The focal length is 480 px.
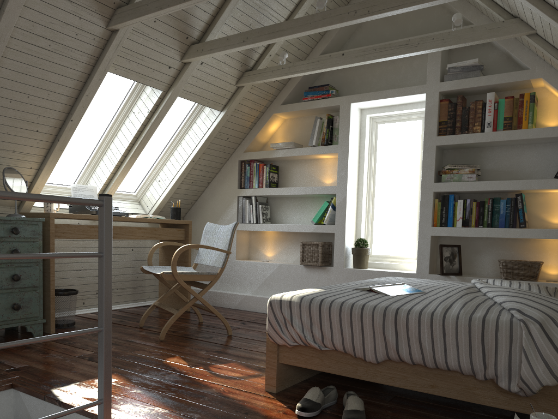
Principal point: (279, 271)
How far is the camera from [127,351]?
2.81 m

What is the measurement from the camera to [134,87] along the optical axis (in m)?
3.50

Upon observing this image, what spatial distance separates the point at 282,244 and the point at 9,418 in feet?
9.17

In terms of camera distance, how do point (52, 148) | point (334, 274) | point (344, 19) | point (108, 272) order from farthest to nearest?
point (334, 274)
point (52, 148)
point (344, 19)
point (108, 272)

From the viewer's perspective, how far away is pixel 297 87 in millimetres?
4139

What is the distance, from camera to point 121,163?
3759 millimetres

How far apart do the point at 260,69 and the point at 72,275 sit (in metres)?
2.22

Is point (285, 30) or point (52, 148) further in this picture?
point (52, 148)

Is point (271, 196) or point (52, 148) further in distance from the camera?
point (271, 196)

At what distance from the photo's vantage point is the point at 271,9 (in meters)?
3.39

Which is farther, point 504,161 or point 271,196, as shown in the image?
point 271,196

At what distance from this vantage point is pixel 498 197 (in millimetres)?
3459

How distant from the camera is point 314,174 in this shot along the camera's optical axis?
4.28 m

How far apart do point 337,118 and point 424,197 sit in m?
1.00

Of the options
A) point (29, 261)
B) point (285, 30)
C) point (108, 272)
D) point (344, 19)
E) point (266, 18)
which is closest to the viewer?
point (108, 272)

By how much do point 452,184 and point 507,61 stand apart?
93cm

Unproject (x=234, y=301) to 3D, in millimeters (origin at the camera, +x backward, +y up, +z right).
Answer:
(-4495, -282, -417)

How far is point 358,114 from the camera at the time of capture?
397 cm

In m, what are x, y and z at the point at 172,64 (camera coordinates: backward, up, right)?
(-3.28, 1.42, -0.73)

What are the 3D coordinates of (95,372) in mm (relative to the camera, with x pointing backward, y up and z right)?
(-2381, -499, -911)

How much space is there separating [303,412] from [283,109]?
3.05 m

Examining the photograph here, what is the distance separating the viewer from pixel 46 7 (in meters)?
2.52

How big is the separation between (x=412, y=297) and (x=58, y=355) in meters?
1.94
